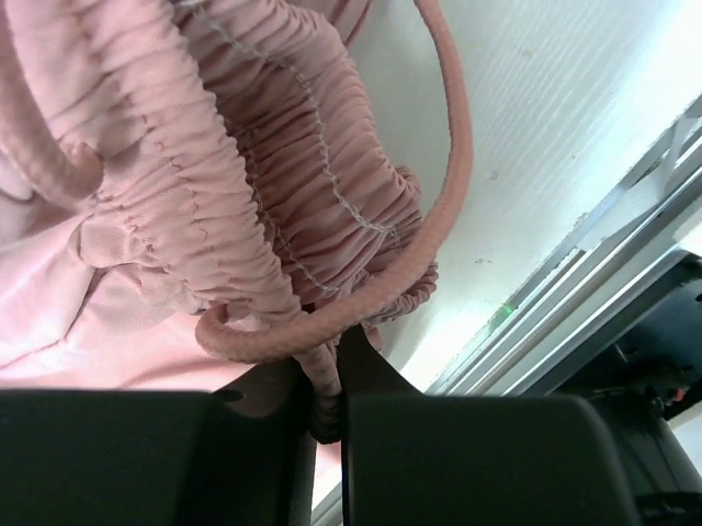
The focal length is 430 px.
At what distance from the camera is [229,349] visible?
0.09m

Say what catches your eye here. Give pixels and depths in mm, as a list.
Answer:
- gathered waistband [221,164]: 87 mm

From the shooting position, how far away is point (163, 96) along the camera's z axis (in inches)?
3.19

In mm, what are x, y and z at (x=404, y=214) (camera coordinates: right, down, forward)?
(15, -15, 120)

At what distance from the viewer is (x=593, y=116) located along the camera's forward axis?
14.3 centimetres

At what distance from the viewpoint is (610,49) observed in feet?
0.43

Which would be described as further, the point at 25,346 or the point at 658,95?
the point at 25,346

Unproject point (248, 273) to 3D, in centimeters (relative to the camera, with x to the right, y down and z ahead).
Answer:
(-2.2, 0.1, 9.2)

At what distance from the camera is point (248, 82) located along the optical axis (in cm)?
10.3

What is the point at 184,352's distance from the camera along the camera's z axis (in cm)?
19.0

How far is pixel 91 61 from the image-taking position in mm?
78

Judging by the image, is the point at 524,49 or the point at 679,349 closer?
the point at 524,49

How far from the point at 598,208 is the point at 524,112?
0.06m

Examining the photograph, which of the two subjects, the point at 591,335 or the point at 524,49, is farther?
the point at 591,335

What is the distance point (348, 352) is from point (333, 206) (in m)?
0.04

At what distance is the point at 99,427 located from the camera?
0.03m

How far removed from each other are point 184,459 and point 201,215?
2.44 inches

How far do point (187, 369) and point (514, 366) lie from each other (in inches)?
6.81
